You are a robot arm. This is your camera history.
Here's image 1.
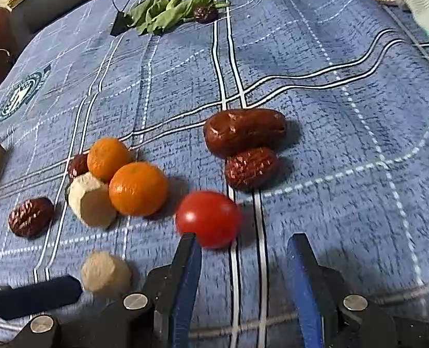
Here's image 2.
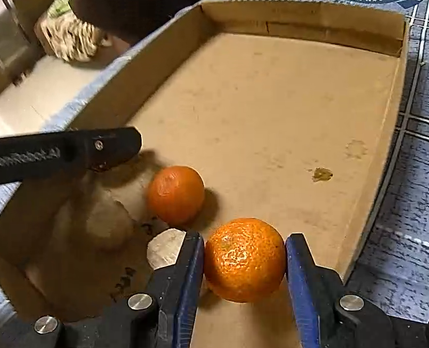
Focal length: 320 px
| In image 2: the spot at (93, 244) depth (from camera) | 19.4 cm |
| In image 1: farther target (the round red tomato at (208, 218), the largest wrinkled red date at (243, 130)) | The largest wrinkled red date |
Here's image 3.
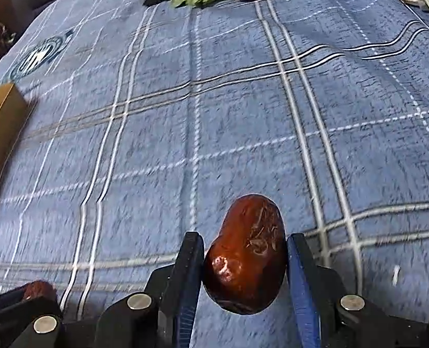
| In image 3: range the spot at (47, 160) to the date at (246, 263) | 24.2 cm |
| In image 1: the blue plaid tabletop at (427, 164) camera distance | 13.0 cm |
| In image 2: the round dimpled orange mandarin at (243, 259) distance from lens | 11.3 cm |
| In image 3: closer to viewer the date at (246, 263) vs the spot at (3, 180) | The date at (246, 263) |
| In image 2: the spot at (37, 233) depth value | 21.4 cm |
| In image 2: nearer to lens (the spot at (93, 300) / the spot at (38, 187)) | The spot at (93, 300) |
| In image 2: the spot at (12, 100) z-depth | 232.8 cm |
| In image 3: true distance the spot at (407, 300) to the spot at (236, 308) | 8.5 cm |
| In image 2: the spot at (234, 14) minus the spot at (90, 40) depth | -141.5 cm |
